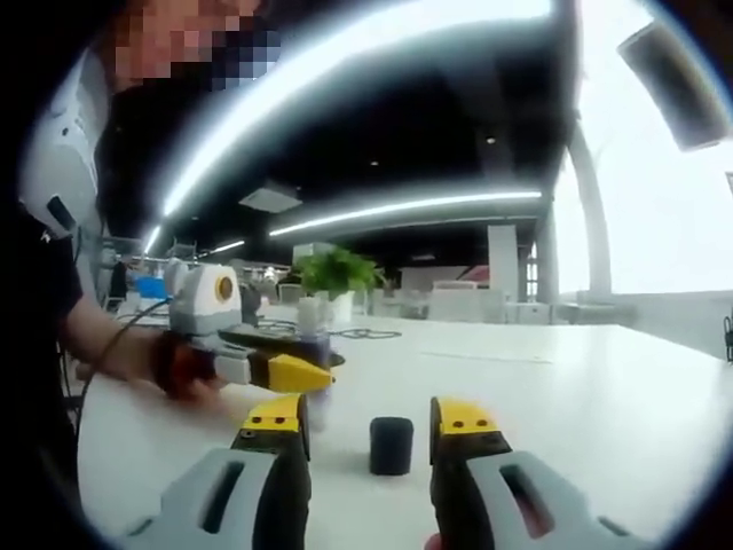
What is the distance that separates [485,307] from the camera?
4.294 ft

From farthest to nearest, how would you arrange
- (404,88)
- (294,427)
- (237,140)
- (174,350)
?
1. (237,140)
2. (404,88)
3. (174,350)
4. (294,427)

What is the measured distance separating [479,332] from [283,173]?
3.76 m

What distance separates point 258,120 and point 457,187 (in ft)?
10.57

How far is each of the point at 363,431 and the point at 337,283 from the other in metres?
0.79

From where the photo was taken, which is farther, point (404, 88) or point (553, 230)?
point (553, 230)

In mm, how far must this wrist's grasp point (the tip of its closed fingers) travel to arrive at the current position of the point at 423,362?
340

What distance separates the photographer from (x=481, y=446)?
0.06m

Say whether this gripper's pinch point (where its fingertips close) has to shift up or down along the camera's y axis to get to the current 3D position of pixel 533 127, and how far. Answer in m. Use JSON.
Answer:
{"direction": "up", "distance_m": 1.948}

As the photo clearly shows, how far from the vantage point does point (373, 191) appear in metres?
4.08

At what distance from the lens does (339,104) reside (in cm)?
205.2

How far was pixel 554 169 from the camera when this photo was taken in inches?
107.03

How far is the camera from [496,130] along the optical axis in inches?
87.97

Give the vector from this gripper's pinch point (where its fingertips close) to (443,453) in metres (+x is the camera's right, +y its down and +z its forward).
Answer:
(0.011, 0.002, -0.061)

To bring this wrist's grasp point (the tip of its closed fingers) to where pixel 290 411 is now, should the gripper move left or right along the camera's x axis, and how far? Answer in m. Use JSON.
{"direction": "left", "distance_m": 0.046}

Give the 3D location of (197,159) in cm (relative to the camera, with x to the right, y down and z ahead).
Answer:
(-271.2, -188.6, 251.9)

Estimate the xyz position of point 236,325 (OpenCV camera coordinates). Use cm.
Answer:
(-15.9, 4.5, 23.7)

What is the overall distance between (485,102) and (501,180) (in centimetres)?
178.5

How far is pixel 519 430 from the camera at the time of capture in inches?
6.75

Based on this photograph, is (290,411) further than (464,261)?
No

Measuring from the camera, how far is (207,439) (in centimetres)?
13.4

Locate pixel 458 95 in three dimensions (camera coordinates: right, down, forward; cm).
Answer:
(80.7, -191.3, 179.7)

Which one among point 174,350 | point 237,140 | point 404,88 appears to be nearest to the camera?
point 174,350

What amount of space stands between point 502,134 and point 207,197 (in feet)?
16.38

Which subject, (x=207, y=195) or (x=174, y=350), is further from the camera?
(x=207, y=195)

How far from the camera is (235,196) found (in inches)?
149.77

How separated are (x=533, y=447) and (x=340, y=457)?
0.520 feet
